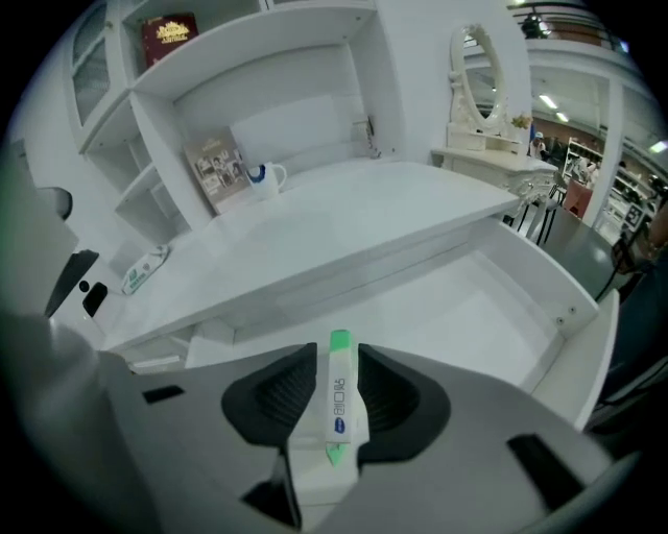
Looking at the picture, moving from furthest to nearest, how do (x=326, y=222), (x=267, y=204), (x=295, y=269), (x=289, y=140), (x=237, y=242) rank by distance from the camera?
(x=289, y=140)
(x=267, y=204)
(x=237, y=242)
(x=326, y=222)
(x=295, y=269)

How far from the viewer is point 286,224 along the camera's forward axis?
0.847 feet

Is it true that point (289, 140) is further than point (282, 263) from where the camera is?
Yes

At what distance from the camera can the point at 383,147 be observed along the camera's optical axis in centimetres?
51.0

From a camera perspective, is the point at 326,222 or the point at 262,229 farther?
the point at 262,229

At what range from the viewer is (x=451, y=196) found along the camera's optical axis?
0.21 m

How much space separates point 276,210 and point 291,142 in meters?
0.42

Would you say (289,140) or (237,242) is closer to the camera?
(237,242)

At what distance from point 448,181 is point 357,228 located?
0.25 meters

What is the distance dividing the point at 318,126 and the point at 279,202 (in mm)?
432

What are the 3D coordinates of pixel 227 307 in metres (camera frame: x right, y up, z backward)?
(-0.131, -0.049, -0.164)

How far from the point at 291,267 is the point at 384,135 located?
24.30 inches

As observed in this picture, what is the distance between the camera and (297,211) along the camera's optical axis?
0.29 metres

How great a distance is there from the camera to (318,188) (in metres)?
0.38

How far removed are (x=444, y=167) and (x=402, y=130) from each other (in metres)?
0.48

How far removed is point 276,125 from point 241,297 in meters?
0.66

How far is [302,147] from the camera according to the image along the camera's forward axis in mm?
543

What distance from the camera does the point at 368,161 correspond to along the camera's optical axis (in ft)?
1.66

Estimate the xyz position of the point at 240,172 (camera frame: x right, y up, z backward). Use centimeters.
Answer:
(-35.4, 34.8, -48.0)

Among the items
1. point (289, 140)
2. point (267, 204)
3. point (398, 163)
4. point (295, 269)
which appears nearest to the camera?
point (295, 269)

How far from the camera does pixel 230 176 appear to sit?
0.46 meters

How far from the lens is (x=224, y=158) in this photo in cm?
41.9

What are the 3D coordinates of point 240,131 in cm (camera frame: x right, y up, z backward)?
(-36.5, 51.4, -43.5)
